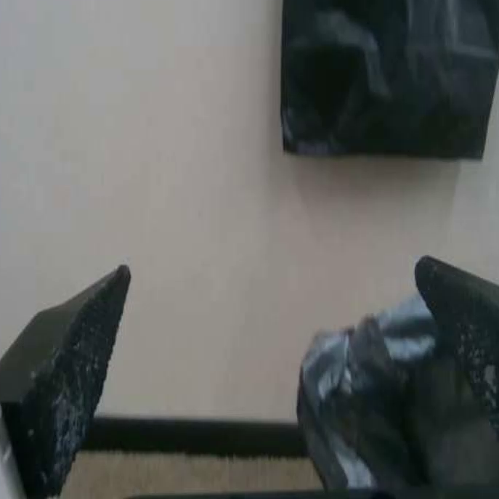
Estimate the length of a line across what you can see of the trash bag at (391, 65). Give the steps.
Physical span ~ 27.5 cm
Edges: (281, 64), (498, 67)
Span in the image = sqrt((498 - 281)**2 + (67 - 64)**2) = 217 px
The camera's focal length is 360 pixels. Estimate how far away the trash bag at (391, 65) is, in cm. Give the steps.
Distance from the camera = focal length * physical span / span in the image = 360 * 27.5 / 217 = 45.6 cm
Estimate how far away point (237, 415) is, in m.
0.619
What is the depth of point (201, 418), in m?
0.614
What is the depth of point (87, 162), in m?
0.481
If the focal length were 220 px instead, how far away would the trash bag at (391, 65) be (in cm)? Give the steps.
Distance from the camera = focal length * physical span / span in the image = 220 * 27.5 / 217 = 27.9 cm
